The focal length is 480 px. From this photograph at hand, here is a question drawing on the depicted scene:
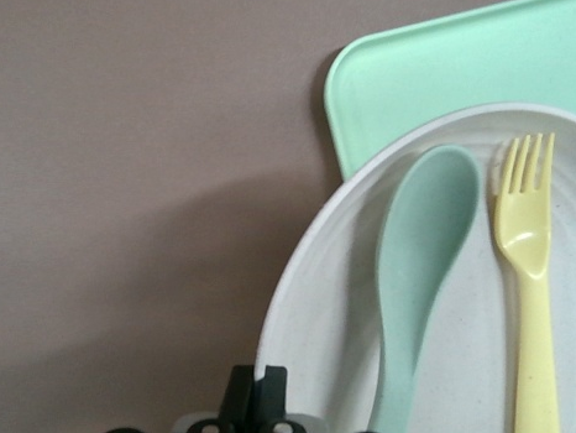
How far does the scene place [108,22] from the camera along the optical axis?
0.817 feet

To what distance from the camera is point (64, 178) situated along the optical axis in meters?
0.251

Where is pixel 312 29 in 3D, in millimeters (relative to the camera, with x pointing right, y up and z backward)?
(14, 107, -277)

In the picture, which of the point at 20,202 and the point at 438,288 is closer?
the point at 438,288

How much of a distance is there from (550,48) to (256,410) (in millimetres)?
303

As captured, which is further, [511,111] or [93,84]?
[93,84]

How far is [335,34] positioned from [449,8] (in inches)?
3.04

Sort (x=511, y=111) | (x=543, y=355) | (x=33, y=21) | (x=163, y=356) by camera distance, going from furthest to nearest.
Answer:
(x=163, y=356) > (x=33, y=21) > (x=543, y=355) > (x=511, y=111)

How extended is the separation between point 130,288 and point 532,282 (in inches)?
7.90

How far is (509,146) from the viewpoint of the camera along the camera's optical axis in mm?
181

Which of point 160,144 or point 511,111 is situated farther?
point 160,144

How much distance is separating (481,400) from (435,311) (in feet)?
0.154

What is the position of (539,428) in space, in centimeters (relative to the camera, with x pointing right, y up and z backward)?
(10.6, -9.0, -19.8)

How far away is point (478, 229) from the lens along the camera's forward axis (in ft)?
0.622

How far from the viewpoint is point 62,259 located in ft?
0.834

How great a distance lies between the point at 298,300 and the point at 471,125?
0.087m

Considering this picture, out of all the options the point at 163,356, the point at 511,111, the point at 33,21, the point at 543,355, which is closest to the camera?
the point at 511,111

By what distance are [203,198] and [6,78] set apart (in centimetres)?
11.4

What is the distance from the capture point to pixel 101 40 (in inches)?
9.81

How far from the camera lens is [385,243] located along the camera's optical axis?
17.2cm

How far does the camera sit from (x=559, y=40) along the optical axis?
0.315 m

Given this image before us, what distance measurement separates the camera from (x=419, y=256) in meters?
0.176

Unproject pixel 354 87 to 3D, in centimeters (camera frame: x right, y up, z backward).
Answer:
(3.9, 7.6, -28.3)
